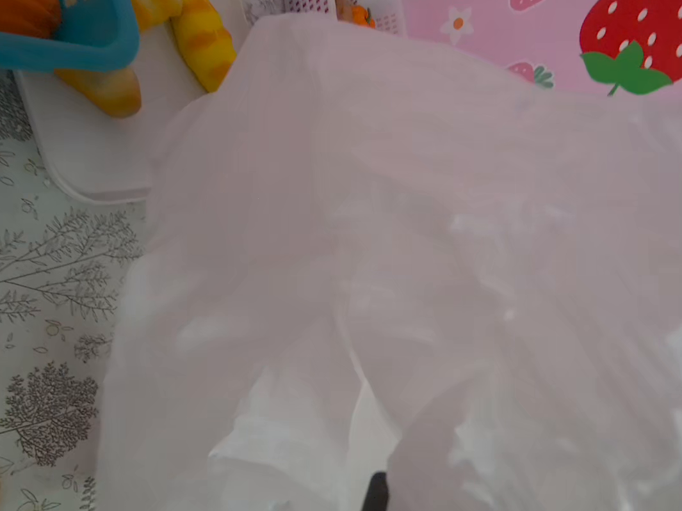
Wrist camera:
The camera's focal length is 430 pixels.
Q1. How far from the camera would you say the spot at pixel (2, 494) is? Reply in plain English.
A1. It's 301 millimeters away.

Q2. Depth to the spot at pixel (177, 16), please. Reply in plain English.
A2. The spot at pixel (177, 16) sits about 452 millimeters away.

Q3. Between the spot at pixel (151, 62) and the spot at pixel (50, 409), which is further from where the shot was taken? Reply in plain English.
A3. The spot at pixel (151, 62) is the more distant one.

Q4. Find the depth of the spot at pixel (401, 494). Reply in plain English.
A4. 82 millimeters, roughly.

